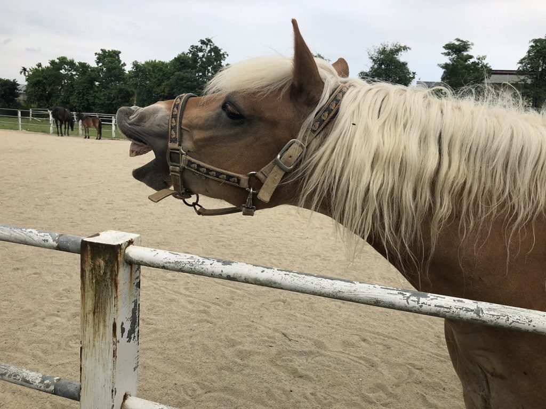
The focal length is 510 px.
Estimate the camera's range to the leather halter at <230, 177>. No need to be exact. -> 1.14 m
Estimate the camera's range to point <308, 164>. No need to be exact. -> 1.09 m
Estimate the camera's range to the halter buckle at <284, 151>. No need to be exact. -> 1.09 m
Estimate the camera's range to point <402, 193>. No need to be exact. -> 1.02 m
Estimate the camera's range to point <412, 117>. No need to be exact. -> 1.05 m
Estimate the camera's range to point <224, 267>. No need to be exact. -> 0.85 m
